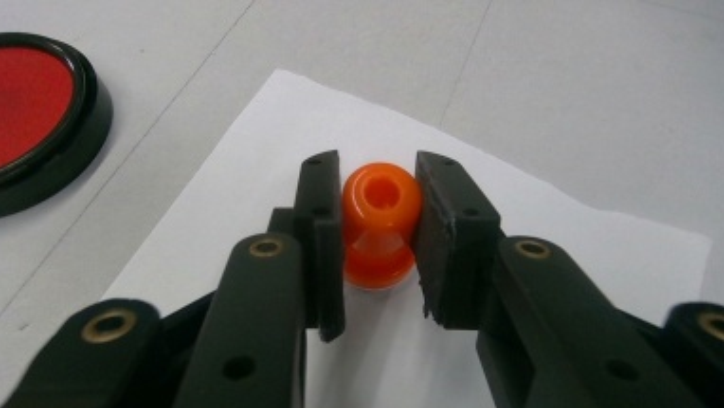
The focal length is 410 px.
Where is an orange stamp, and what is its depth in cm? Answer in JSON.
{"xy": [380, 224], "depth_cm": 9.5}
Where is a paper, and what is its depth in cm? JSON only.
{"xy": [632, 259], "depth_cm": 11.9}
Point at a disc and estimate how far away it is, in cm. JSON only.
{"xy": [12, 114], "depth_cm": 12.8}
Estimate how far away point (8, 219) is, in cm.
12.5
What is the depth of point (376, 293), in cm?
11.2
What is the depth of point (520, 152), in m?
0.136
